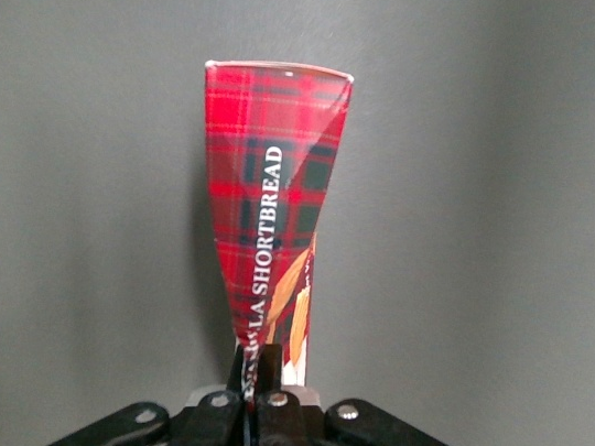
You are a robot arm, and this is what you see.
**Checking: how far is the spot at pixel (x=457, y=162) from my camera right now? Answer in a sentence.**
It's 0.271 meters away.

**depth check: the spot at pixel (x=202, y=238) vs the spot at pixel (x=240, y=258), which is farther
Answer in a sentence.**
The spot at pixel (x=202, y=238) sits farther back.

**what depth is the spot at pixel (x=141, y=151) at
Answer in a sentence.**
It's about 0.249 meters away.

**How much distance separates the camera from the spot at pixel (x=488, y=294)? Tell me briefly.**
Somewhere near 0.286 meters.

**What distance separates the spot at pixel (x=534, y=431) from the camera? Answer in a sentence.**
It's roughly 0.304 meters from the lens.

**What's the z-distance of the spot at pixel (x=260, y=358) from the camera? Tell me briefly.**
Roughly 0.140 meters.

